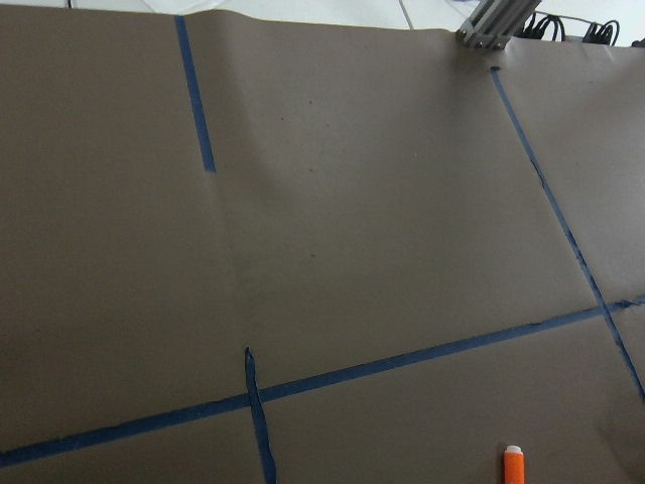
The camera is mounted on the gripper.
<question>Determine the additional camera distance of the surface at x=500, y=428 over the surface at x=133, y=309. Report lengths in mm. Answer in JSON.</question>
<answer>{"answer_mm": 60}</answer>
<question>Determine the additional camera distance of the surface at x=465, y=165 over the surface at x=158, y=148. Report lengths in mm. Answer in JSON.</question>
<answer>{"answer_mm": 116}</answer>
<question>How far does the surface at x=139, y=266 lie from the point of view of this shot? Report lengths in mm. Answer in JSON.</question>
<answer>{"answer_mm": 378}</answer>
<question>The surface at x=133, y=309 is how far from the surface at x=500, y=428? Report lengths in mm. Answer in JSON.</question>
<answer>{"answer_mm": 334}</answer>
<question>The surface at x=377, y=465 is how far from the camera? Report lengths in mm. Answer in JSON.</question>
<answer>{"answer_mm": 376}</answer>
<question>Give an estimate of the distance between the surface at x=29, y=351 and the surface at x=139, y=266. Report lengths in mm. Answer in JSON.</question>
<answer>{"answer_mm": 96}</answer>
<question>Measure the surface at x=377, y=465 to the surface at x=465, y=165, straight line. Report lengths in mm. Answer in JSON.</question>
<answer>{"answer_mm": 337}</answer>
